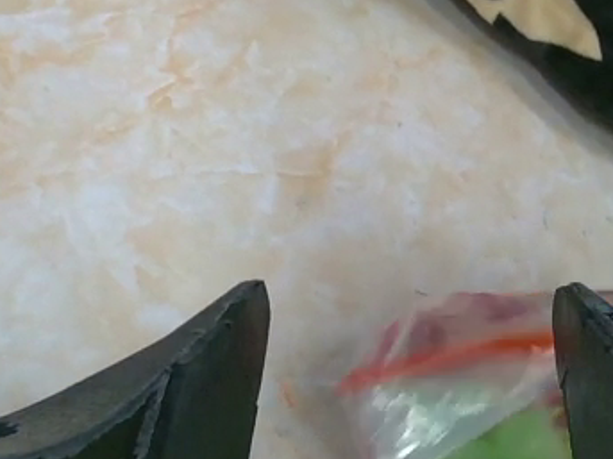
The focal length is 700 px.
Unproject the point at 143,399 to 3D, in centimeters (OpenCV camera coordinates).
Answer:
(-2.0, 2.1, 9.1)

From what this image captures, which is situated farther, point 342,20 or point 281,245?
point 342,20

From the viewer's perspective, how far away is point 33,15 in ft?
1.33

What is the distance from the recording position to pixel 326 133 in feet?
1.35

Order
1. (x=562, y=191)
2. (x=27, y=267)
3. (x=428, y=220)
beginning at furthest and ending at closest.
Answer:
(x=562, y=191) → (x=428, y=220) → (x=27, y=267)

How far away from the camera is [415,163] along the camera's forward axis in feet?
1.37

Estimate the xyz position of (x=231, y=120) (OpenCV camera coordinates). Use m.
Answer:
(-0.041, -0.062, 0.403)

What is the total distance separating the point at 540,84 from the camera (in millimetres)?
467

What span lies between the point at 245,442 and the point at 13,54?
0.33 m

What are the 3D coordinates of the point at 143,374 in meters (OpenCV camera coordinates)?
(-0.022, 0.020, 0.101)

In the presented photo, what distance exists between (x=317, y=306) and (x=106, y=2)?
21.7 cm

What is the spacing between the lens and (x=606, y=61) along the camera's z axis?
0.41 metres

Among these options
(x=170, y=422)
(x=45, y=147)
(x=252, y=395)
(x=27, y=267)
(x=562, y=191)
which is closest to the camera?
(x=170, y=422)

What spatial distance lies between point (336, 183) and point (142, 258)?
113 mm

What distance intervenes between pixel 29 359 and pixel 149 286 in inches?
2.36

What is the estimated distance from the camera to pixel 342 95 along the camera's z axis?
42.7cm

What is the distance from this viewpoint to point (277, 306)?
362 millimetres

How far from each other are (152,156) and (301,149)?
0.08m

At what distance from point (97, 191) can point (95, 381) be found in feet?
0.93

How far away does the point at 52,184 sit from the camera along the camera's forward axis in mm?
366

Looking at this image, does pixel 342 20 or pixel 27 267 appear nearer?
pixel 27 267

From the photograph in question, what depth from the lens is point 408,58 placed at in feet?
1.48

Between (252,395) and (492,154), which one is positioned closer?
(252,395)
